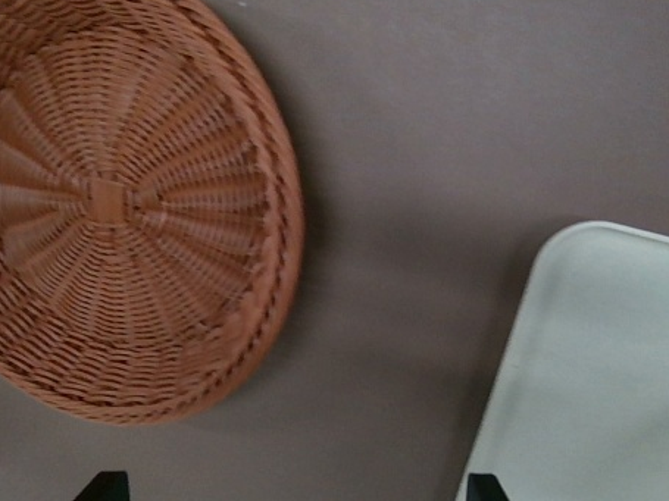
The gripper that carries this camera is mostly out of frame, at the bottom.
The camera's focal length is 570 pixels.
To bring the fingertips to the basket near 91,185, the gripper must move 161 millimeters to the left, 90 millimeters up and 246 millimeters forward.
